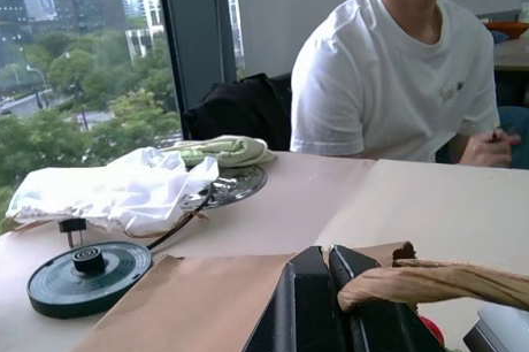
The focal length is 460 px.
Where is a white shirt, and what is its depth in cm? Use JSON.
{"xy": [395, 76], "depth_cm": 82.2}
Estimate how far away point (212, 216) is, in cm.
54.6
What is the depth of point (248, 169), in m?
0.686
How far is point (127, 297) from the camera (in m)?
0.339
